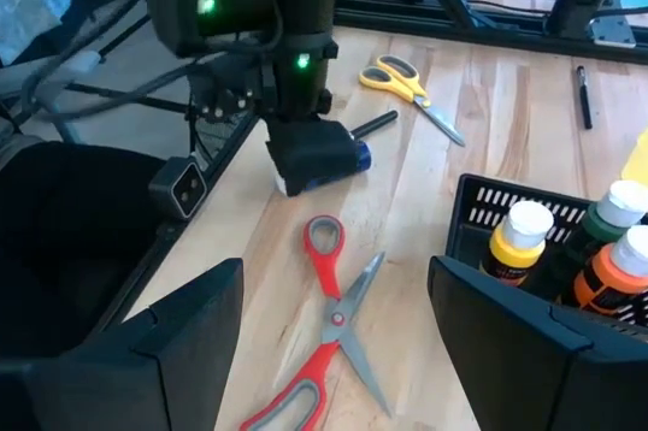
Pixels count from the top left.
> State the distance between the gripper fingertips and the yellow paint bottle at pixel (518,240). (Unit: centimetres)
19.8 cm.
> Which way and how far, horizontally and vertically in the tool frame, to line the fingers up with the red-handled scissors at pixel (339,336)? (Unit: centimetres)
1.4 cm to the right, then 14.4 cm down.
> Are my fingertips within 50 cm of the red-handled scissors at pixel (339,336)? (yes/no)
Yes.
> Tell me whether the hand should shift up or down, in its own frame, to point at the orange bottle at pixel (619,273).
Down.
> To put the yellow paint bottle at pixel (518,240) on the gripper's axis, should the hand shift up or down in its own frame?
Down.
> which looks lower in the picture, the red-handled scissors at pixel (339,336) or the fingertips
The red-handled scissors at pixel (339,336).
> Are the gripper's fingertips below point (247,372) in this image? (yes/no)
No.
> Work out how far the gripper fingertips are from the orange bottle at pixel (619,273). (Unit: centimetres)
24.2 cm.
